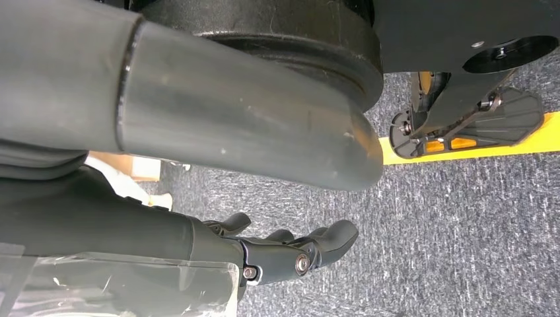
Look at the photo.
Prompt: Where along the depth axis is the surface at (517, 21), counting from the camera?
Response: 14.2 cm.

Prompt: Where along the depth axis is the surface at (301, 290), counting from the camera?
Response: 79.3 cm.

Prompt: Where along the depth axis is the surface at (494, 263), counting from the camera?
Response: 47.6 cm.

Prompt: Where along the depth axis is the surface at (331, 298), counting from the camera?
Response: 72.0 cm.

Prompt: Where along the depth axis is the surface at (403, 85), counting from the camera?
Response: 60.3 cm.

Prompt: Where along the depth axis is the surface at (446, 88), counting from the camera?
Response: 25.1 cm.

